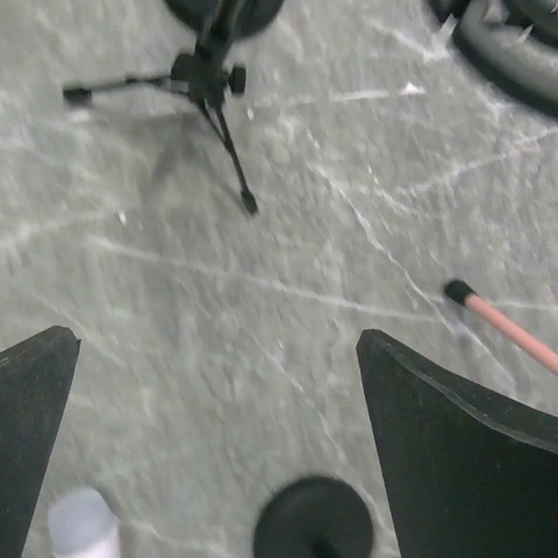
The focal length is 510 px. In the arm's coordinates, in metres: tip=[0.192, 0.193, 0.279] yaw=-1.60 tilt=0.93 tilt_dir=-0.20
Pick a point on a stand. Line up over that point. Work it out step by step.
Stand: at (315, 520)
Where the gripper would land: (155, 311)
Error right in the image ≈ 0.135 m
Error up in the image ≈ -0.178 m
Image right, in the arm's axes = (cos(yaw), sin(yaw)) = (cos(-1.60), sin(-1.60)) = (-0.029, -1.000)
Image up, in the arm's axes = (-sin(yaw), cos(yaw)) = (1.000, -0.029)
Move = error right × image right + error up × image up = 0.135 × (-0.029, -1.000) + (-0.178) × (1.000, -0.029) = (-0.182, -0.130) m
Goal = tip + move = (0.192, 0.193) + (-0.182, -0.130) = (0.010, 0.063) m
Length of the move = √((-0.182)² + (-0.130)²) = 0.224 m
Lined up to begin with (within 0.02 m)? 0.224 ≥ 0.02, so no
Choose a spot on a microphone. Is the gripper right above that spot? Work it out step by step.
Microphone: at (81, 522)
Where the gripper would land: (155, 311)
Error right in the image ≈ -0.056 m
Error up in the image ≈ -0.153 m
Image right, in the arm's axes = (cos(yaw), sin(yaw)) = (cos(-1.60), sin(-1.60)) = (-0.029, -1.000)
Image up, in the arm's axes = (-sin(yaw), cos(yaw)) = (1.000, -0.029)
Move = error right × image right + error up × image up = -0.056 × (-0.029, -1.000) + (-0.153) × (1.000, -0.029) = (-0.151, 0.060) m
Goal = tip + move = (0.192, 0.193) + (-0.151, 0.060) = (0.041, 0.253) m
Length of the move = √((-0.151)² + 0.060²) = 0.162 m
Lined up (within 0.02 m)? 0.162 ≥ 0.02, so no
